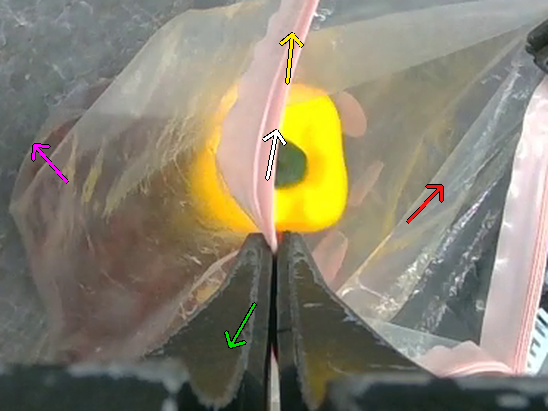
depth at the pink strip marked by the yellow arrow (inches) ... 5.8
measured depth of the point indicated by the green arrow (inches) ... 3.3
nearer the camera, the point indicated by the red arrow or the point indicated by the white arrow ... point indicated by the white arrow
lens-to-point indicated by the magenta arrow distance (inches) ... 15.8
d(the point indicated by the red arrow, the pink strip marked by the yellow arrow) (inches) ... 3.5
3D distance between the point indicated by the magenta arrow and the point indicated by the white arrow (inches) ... 11.9
